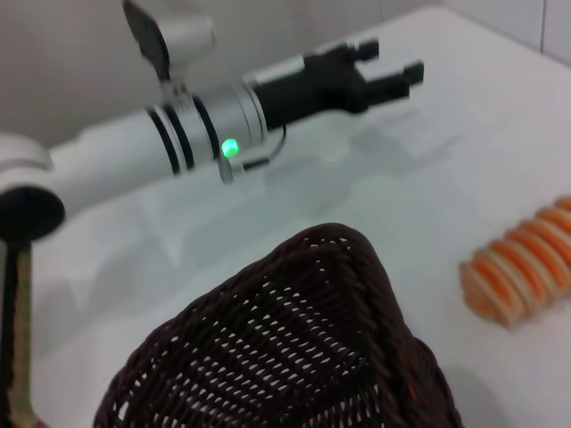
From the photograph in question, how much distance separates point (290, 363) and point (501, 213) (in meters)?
0.223

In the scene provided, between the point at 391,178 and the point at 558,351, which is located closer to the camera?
the point at 558,351

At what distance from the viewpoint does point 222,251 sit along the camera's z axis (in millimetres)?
478

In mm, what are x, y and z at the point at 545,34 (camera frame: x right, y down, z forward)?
(264, -188, 567)

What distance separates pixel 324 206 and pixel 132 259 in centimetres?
18.1

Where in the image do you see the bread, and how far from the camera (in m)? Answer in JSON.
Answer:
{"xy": [522, 267], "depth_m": 0.349}

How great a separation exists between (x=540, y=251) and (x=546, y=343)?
6.1cm

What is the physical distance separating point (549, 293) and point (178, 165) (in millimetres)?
255

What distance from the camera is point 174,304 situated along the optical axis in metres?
0.446

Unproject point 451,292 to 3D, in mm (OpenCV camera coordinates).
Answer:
(118, 57, 402)

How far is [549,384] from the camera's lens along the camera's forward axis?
339 mm

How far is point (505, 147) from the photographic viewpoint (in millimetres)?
500

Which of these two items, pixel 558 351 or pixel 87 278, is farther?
pixel 87 278

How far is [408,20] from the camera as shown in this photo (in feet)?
2.347

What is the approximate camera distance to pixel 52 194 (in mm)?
328

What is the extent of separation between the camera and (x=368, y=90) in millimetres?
385

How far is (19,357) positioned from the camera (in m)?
0.428
